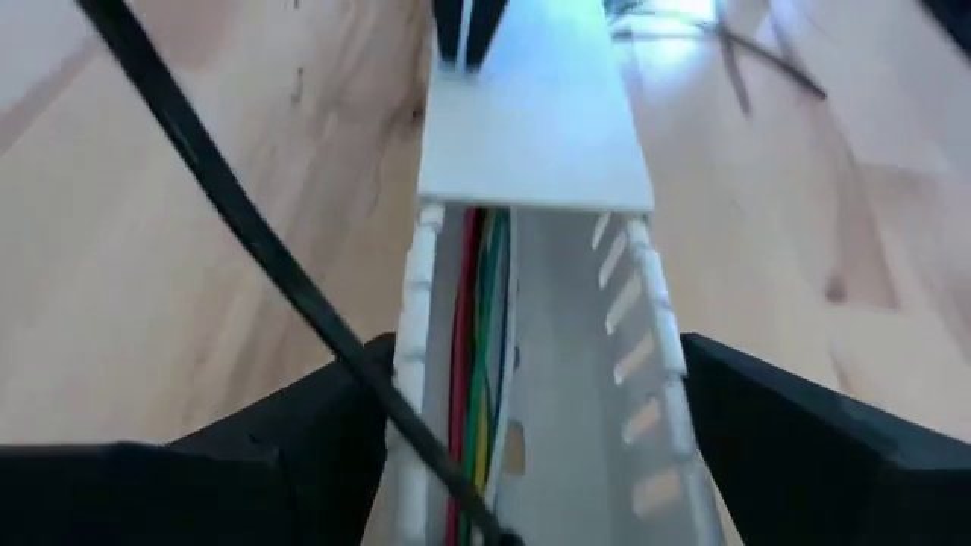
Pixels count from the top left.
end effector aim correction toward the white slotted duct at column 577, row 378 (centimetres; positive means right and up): [1.3, -1.4]
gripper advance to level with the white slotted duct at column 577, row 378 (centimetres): 1.7
